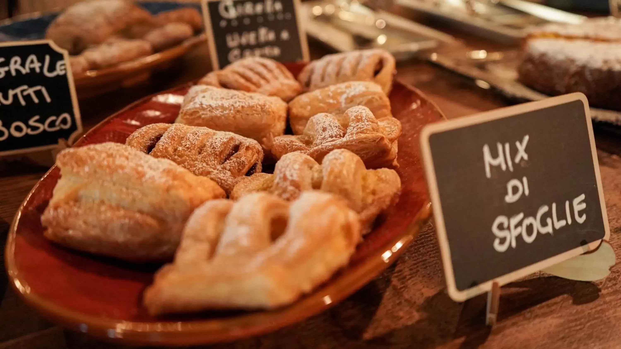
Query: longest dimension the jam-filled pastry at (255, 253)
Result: Roughly 3.6 inches
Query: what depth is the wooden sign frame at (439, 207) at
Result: Roughly 10.6 inches
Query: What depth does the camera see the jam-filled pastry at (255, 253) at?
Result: Roughly 9.6 inches
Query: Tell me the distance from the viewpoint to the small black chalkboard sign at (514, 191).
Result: Roughly 11.1 inches
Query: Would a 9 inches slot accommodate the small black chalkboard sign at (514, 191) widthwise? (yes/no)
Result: Yes
